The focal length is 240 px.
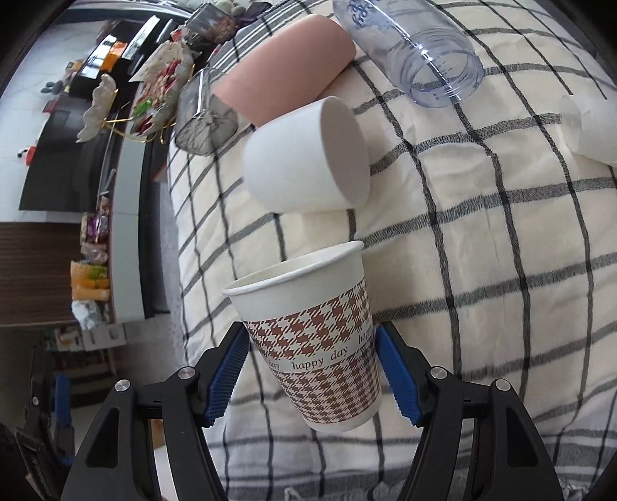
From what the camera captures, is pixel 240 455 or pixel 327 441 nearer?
pixel 327 441

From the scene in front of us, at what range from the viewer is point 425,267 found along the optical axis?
133mm

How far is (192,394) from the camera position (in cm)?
6.5

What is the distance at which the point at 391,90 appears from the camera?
136mm

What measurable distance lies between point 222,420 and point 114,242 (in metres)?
1.375

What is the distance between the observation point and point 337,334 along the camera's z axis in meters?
0.091

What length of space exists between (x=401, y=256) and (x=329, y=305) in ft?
0.244

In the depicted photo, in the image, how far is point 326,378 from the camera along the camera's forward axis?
93 millimetres

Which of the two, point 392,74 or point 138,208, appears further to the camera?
point 138,208

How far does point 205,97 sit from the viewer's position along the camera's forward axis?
18.5 centimetres

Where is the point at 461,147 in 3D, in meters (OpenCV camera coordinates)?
(0.095, -0.075, 0.116)

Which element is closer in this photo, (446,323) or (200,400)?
(200,400)

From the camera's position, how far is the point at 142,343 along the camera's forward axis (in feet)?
5.723

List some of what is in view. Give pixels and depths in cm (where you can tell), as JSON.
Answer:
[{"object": "checked cloth", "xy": [482, 270], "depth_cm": 11.4}, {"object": "paper cup", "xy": [312, 339], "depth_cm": 8.8}, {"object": "white cup", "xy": [304, 158], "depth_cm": 10.4}, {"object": "clear plastic bottle", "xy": [417, 42]}, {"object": "pink cup", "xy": [285, 61], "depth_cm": 12.1}, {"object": "clear glass", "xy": [204, 115]}]

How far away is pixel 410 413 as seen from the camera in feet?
0.214

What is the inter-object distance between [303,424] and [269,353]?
0.447ft

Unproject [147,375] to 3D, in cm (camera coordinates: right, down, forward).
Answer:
(-164.7, 110.8, 176.9)

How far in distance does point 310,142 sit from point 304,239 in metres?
0.088
